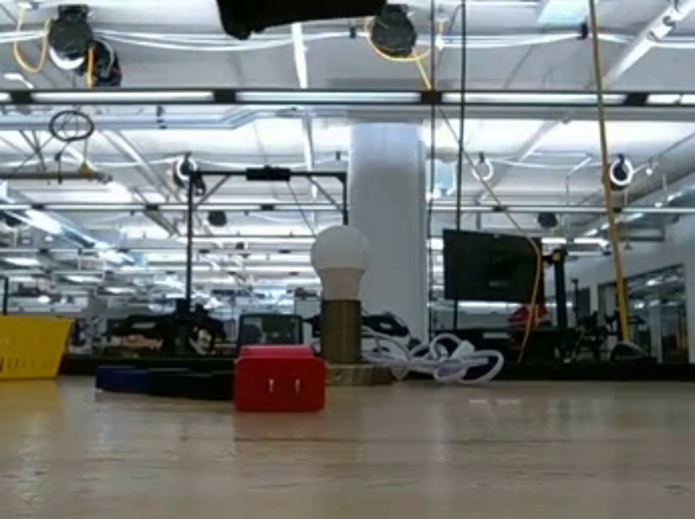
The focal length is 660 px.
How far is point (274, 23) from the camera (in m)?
0.391
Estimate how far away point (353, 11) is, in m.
0.377
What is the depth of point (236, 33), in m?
0.413
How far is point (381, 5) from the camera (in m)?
0.373
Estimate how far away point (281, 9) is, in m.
0.377
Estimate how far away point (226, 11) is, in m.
0.391
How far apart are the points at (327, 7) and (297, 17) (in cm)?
2.0
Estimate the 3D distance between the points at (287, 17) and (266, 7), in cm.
1.3
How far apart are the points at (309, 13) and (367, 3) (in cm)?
3.4
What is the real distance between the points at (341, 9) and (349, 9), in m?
0.005
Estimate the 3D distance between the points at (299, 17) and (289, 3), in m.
0.010
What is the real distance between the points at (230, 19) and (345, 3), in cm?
7.3
